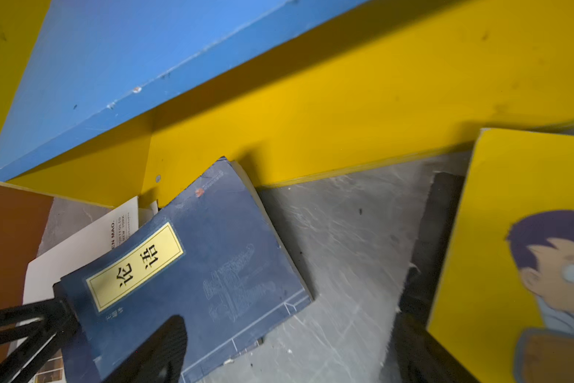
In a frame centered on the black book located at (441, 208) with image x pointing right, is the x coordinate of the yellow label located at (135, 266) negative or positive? negative
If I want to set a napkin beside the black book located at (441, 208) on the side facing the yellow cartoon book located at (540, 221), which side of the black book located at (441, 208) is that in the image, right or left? right
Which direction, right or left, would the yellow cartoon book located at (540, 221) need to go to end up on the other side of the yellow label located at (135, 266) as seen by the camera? left
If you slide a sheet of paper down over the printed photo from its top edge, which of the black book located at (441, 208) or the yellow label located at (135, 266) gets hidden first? the black book
